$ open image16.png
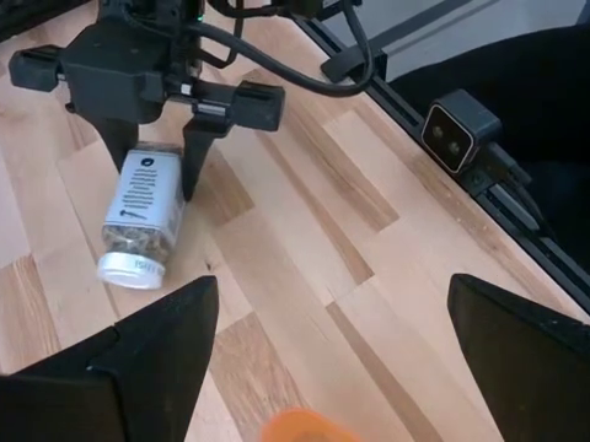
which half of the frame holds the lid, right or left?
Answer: left
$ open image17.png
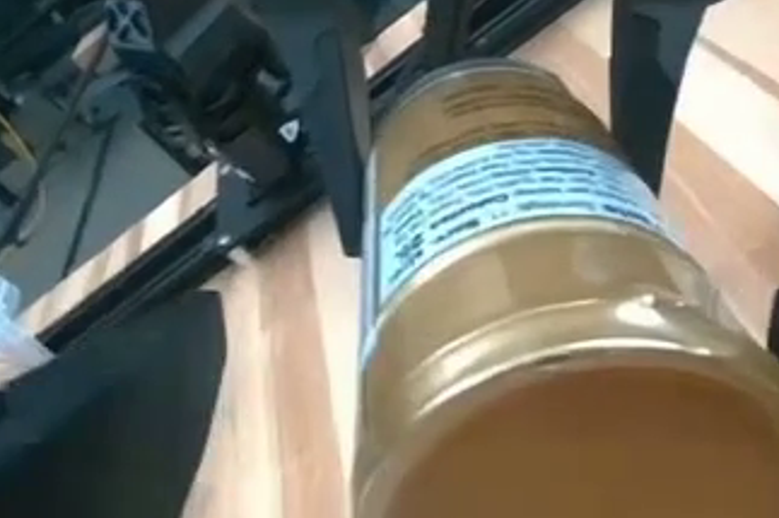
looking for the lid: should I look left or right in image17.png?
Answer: right
